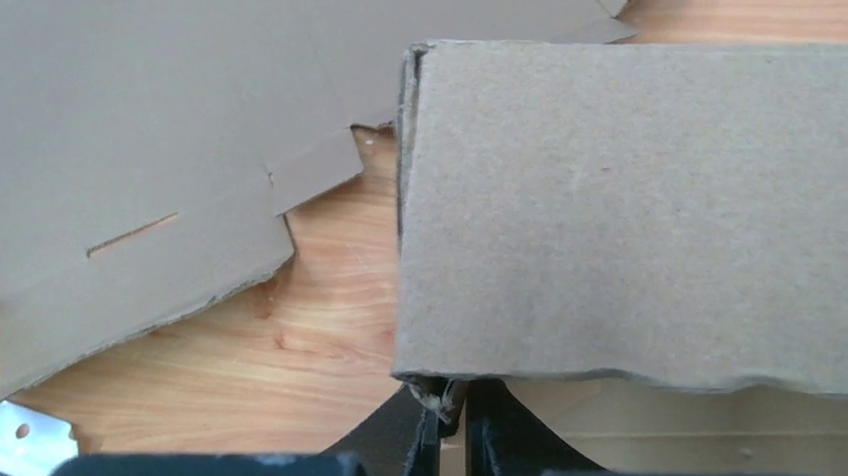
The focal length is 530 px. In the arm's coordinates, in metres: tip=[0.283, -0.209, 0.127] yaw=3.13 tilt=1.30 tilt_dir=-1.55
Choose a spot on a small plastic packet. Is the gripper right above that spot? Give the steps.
Small plastic packet: pixel (6, 449)
Where the gripper would land: (454, 358)
Gap right in the picture ~ -0.253 m
Gap up in the picture ~ -0.010 m
Picture right, in the arm's axes = (cos(yaw), sin(yaw)) = (cos(3.13), sin(3.13)) = (-1.000, 0.012)
Picture up, in the arm's axes = (-sin(yaw), cos(yaw)) = (-0.012, -1.000)
Move = gap right * picture right + gap up * picture up = -0.253 * (-1.000, 0.012) + (-0.010) * (-0.012, -1.000) = (0.253, 0.007) m
New position = tip + move = (0.283, -0.209) + (0.253, 0.007) = (0.536, -0.202) m
Length of the move = sqrt(0.253**2 + 0.007**2) = 0.253 m
Lined up (within 0.02 m)? 0.253 >= 0.02, so no
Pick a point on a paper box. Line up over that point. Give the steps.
Paper box: pixel (684, 206)
Where the gripper would land: (454, 358)
Gap right in the picture ~ 0.049 m
Gap up in the picture ~ 0.011 m
Picture right, in the arm's axes = (cos(yaw), sin(yaw)) = (cos(3.13), sin(3.13)) = (-1.000, 0.012)
Picture up, in the arm's axes = (-sin(yaw), cos(yaw)) = (-0.012, -1.000)
Move = gap right * picture right + gap up * picture up = 0.049 * (-1.000, 0.012) + 0.011 * (-0.012, -1.000) = (-0.049, -0.010) m
New position = tip + move = (0.283, -0.209) + (-0.049, -0.010) = (0.234, -0.219) m
Length of the move = sqrt((-0.049)**2 + (-0.010)**2) = 0.050 m
Lined up before the move (within 0.02 m)? 0.050 >= 0.02, so no
